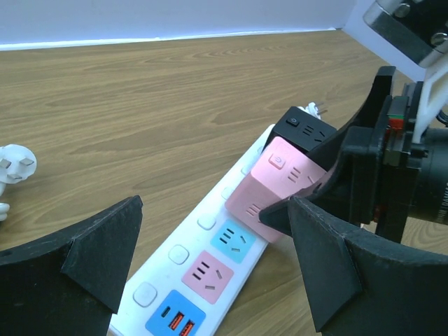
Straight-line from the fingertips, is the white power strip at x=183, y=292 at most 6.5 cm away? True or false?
False
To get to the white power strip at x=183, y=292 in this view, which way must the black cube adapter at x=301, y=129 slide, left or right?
Left
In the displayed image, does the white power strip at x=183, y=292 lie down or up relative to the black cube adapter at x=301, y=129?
Down
